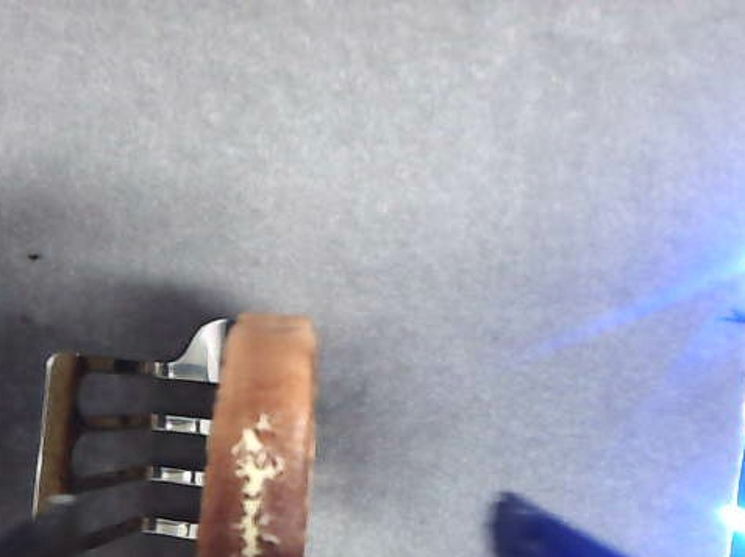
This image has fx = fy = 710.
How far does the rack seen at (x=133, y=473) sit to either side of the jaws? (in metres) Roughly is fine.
left: 0.06 m
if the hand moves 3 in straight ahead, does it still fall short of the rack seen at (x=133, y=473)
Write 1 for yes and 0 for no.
1
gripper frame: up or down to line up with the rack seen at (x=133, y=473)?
down
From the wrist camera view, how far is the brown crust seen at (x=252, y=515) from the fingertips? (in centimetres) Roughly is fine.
2 cm
